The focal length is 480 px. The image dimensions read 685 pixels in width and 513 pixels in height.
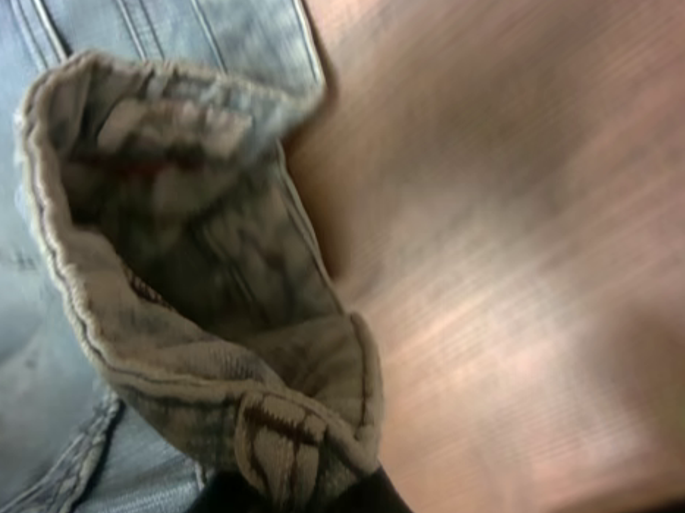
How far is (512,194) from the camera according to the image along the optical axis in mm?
210

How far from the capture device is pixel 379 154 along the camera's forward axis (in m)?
0.21

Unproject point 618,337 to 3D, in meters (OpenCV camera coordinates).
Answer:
(0.128, 0.038, 0.233)

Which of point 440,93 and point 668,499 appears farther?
point 668,499

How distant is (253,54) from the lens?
195mm

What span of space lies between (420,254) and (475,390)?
84 millimetres

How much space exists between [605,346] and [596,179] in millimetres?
83

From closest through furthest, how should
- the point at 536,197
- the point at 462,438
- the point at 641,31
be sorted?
the point at 641,31
the point at 536,197
the point at 462,438

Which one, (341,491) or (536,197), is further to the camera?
(536,197)

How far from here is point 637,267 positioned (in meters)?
0.22

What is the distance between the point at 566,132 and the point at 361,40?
0.294ft

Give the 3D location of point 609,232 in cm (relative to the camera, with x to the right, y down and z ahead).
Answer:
(11.3, -1.0, 21.2)

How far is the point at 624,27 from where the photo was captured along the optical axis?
0.18 m

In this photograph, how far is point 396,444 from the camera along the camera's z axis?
27.8cm

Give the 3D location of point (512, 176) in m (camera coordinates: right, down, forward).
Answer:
(0.071, -0.034, 0.207)

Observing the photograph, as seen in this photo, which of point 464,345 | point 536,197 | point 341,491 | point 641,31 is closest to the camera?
point 341,491

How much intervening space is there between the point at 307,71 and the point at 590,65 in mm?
108

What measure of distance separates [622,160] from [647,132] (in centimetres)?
1.3

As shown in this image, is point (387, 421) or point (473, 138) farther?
point (387, 421)

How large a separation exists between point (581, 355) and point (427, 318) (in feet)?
0.24

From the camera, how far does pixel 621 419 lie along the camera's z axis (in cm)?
25.2

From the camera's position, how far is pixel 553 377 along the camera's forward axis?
24.6cm

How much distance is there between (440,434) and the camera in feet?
0.89
